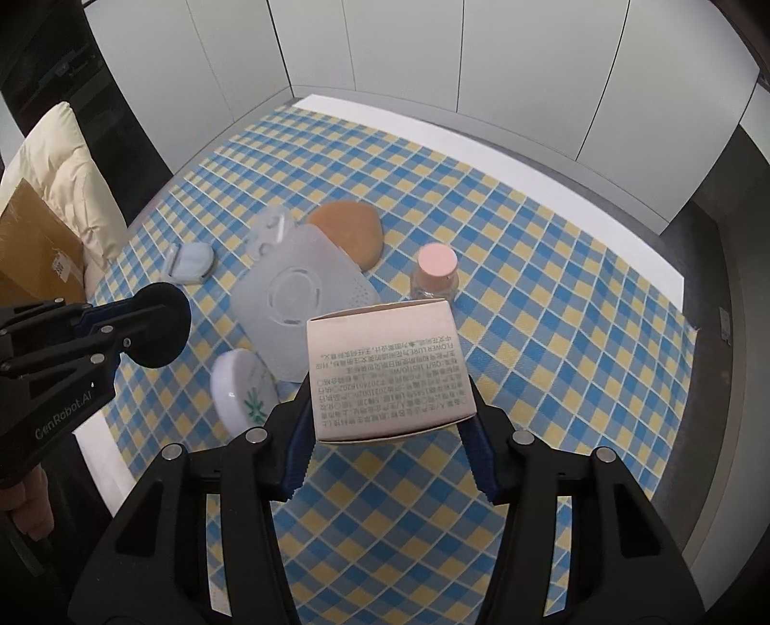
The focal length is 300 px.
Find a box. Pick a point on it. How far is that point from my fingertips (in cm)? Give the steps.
Where the fingertips would meet: pixel (388, 385), depth ≈ 12.9 cm
Box: pixel (389, 374), depth ≈ 9.1 cm
Ahead = object depth - fingertip depth = 9.1 - 12.9 = -3.8 cm
Right of the fingertips ≈ 0.0 cm
Down from the fingertips ≈ -1.4 cm
Straight-line distance = √(ahead² + right² + down²) = √((-3.8)² + 0.0² + (-1.4)²) = 4.0 cm
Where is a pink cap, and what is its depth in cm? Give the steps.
Pixel: (437, 259)
Opposite edges: (418, 265), (456, 269)
Size in pixels = √((456 - 418)² + (269 - 265)²) = 38 px
Real size ≈ 1.9 cm
Depth = focal length × real size / size in pixels = 300 × 1.9 / 38 = 15.0 cm
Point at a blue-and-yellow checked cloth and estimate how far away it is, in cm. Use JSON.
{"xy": [573, 343], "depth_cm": 18.0}
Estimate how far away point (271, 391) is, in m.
0.169
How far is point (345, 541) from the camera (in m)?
0.138
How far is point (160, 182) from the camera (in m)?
0.901
